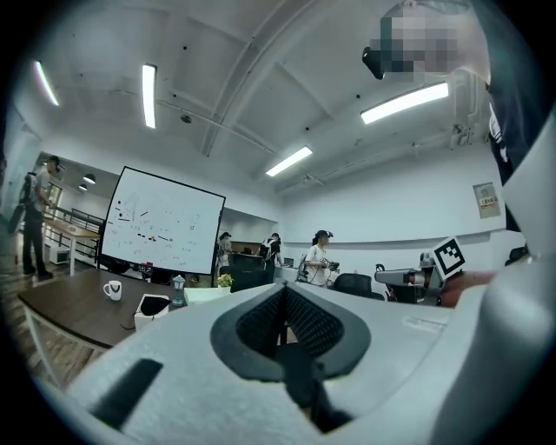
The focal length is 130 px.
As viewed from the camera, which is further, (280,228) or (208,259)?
(280,228)

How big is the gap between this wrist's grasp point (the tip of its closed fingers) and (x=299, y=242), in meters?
3.696

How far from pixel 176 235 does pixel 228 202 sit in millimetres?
2434

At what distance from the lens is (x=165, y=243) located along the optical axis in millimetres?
1026

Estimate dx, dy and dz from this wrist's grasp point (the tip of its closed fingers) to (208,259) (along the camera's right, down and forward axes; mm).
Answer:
(-780, 361, 1164)

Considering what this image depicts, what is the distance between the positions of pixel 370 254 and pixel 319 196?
6.318ft

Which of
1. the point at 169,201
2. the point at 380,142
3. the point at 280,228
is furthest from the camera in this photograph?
the point at 280,228

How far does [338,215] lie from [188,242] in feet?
9.569

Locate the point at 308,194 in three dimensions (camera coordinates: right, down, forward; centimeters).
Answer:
(81.9, -78.5, 375.9)

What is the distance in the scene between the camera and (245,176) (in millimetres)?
3791

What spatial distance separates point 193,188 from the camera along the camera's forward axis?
124.4 centimetres

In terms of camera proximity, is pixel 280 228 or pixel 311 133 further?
pixel 280 228

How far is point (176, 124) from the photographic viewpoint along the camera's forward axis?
85.22 inches

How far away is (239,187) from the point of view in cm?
365.0

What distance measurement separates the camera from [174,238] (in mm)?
1086

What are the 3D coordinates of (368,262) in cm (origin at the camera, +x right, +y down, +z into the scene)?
(173.9, 83.4, 225.2)

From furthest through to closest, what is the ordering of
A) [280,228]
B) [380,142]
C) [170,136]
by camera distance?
1. [280,228]
2. [170,136]
3. [380,142]

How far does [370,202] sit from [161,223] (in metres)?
3.375

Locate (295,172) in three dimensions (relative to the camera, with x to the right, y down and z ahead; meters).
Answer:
(0.422, -1.376, 3.579)

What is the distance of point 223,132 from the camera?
2343mm

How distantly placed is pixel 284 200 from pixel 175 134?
384.0 centimetres

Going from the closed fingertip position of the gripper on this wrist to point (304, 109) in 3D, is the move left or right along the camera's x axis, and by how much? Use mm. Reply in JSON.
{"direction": "right", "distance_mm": 398}

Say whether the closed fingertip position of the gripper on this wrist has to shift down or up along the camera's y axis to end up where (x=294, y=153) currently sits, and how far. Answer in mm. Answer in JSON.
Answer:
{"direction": "up", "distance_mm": 1236}

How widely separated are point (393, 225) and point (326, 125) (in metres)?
2.201

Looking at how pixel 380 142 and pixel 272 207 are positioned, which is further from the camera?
pixel 272 207

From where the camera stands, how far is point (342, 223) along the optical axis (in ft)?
9.283

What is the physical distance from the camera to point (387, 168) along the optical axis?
2.194 metres
